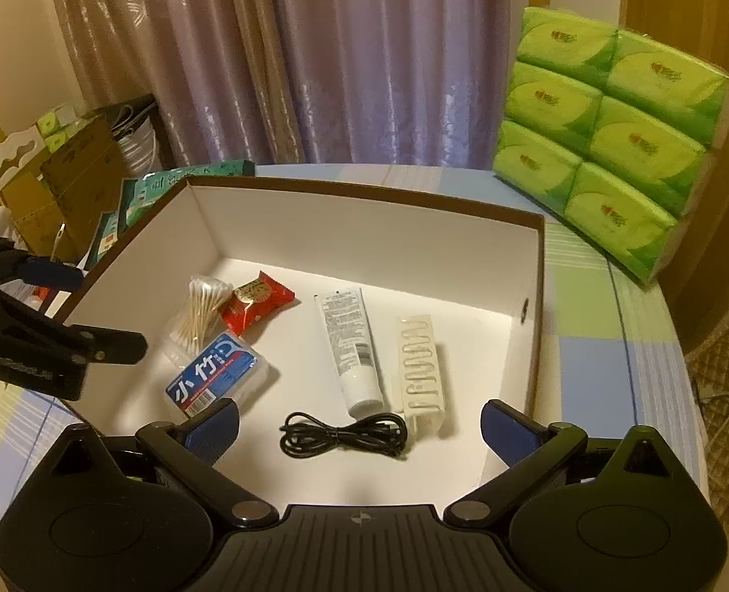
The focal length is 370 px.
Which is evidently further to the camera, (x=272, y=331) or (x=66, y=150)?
(x=66, y=150)

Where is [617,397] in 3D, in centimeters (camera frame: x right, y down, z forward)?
(22.3, 8.6, 26.6)

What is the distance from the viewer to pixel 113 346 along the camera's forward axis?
0.168 meters

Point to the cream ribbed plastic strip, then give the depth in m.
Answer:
(420, 367), 0.260 m

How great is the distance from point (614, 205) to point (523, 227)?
0.178 metres

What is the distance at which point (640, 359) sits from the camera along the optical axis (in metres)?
0.285

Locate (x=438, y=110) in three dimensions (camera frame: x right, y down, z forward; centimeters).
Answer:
(26.6, -66.7, 121.4)

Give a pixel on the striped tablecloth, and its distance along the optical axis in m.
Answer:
(597, 347), 0.301 m

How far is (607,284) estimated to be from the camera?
0.349 metres

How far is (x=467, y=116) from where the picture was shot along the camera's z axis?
47.31 inches

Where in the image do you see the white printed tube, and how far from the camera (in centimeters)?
(349,350), 29.9 centimeters

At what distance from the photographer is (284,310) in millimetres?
363

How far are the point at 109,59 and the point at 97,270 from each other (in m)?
1.673

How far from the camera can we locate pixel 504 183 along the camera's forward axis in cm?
48.8

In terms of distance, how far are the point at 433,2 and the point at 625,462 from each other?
51.08 inches

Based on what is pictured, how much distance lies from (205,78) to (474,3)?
3.308 feet

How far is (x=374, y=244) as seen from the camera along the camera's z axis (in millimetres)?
330

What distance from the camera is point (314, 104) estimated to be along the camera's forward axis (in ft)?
4.131

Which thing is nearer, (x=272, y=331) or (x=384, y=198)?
(x=384, y=198)

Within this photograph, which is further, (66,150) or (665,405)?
(66,150)

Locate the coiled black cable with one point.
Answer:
[344, 435]
